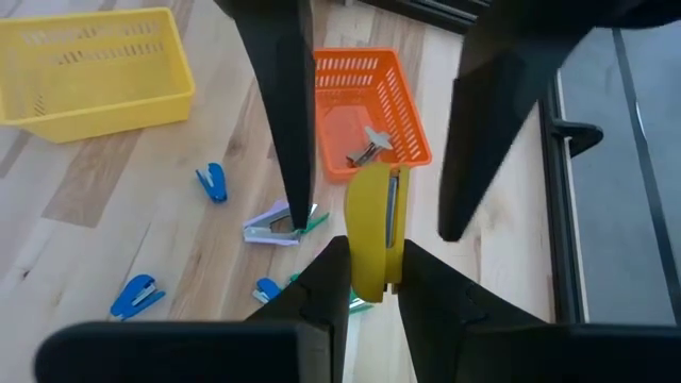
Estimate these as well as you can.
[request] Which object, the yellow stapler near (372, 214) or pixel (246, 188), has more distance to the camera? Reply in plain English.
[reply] Of the yellow stapler near (372, 214) and pixel (246, 188), the one sitting further away is pixel (246, 188).
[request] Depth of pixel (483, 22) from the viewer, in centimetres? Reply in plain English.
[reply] Relative to the camera, pixel (483, 22) sits at a depth of 10.0 centimetres.
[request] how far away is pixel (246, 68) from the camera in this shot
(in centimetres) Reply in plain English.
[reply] From the viewpoint of this photo, pixel (246, 68) is 41.9 centimetres away.
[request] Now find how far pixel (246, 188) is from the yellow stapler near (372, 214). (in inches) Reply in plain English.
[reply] The segment joining the yellow stapler near (372, 214) and pixel (246, 188) has a length of 11.4 inches.
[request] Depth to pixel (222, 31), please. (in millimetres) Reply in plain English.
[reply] The distance between the lens and pixel (222, 31) is 432 millimetres.
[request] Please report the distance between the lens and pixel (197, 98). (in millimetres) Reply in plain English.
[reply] Along the camera's viewing axis, pixel (197, 98) is 390 millimetres out.
